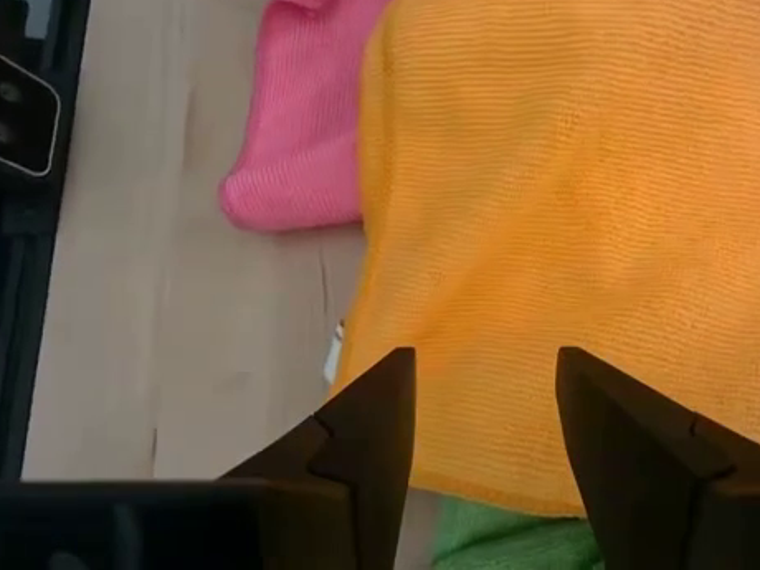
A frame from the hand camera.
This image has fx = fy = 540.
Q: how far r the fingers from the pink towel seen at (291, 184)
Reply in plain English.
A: The Euclidean distance from the gripper fingertips to the pink towel seen at (291, 184) is 5.3 inches.
